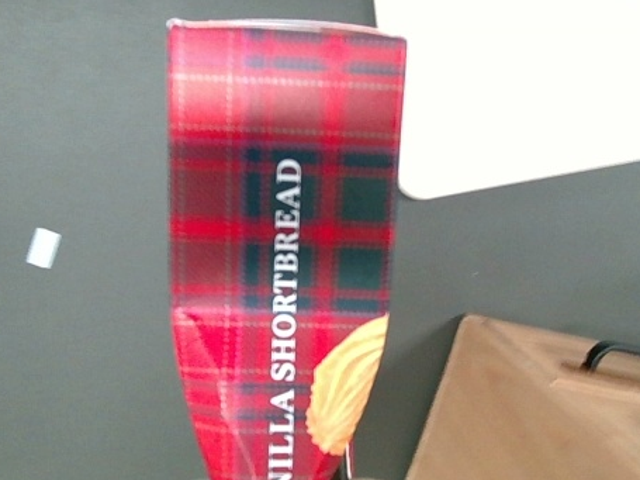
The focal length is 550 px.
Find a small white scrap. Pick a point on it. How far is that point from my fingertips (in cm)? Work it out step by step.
Where the fingertips would meet: at (285, 449), depth ≈ 16.3 cm
Small white scrap: at (44, 249), depth ≈ 53.0 cm
Ahead = object depth − fingertip depth = 53.0 − 16.3 = 36.7 cm
Right of the fingertips ≈ -26.3 cm
Down from the fingertips ≈ -7.7 cm
Distance = √(ahead² + right² + down²) = √(36.7² + (-26.3)² + (-7.7)²) = 45.8 cm
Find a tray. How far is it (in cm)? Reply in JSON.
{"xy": [547, 42], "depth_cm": 54.5}
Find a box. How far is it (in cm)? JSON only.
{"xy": [280, 294], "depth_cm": 9.2}
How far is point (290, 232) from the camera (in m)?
0.09
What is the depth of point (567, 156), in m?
0.58
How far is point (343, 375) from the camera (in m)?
0.10
